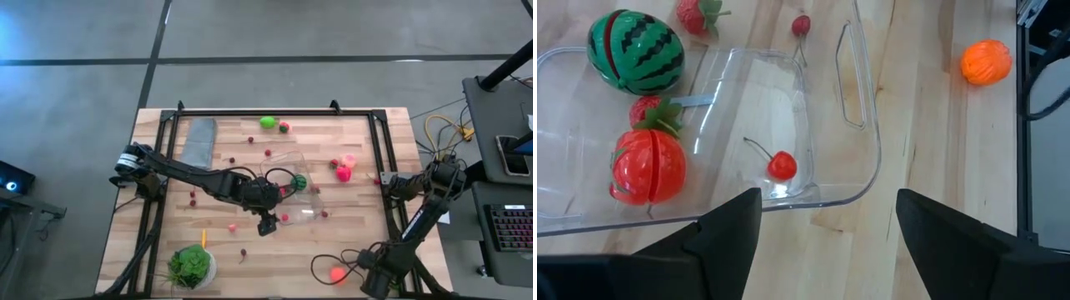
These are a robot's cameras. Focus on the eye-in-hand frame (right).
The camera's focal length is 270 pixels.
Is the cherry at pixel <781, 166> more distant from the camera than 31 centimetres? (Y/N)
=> N
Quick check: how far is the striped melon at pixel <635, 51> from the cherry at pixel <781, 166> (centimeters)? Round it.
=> 13
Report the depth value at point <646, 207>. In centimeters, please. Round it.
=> 22
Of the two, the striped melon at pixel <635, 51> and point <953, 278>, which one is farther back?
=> striped melon at pixel <635, 51>
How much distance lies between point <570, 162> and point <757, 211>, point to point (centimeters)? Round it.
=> 20
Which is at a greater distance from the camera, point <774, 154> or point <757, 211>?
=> point <774, 154>
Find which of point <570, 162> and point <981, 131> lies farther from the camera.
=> point <981, 131>
